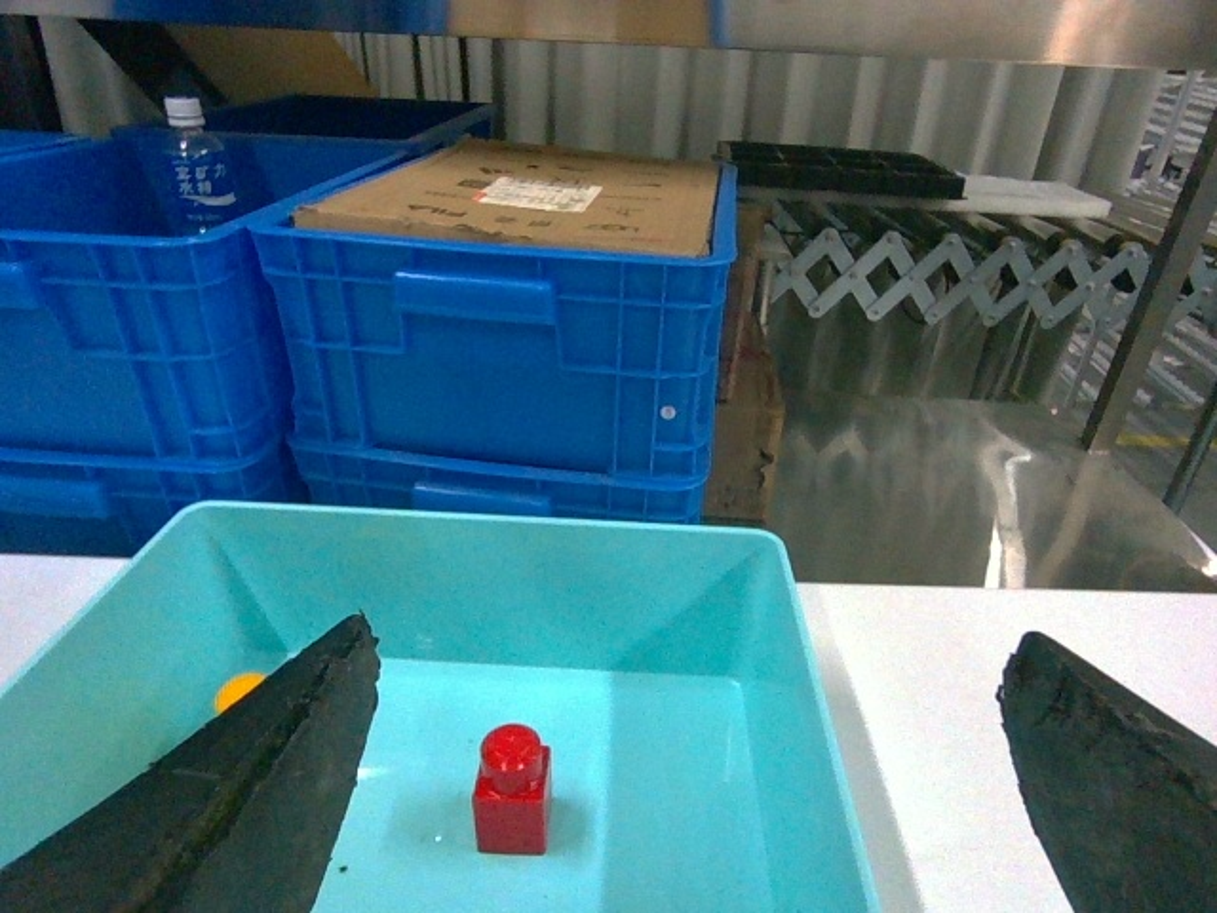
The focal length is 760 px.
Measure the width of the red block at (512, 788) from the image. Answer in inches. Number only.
1.2
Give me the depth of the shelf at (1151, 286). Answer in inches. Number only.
44.9
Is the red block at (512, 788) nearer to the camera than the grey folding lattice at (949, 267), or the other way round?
red block
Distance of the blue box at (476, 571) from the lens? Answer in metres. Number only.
0.412
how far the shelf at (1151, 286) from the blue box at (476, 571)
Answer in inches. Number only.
46.9
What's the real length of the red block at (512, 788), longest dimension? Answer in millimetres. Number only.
60
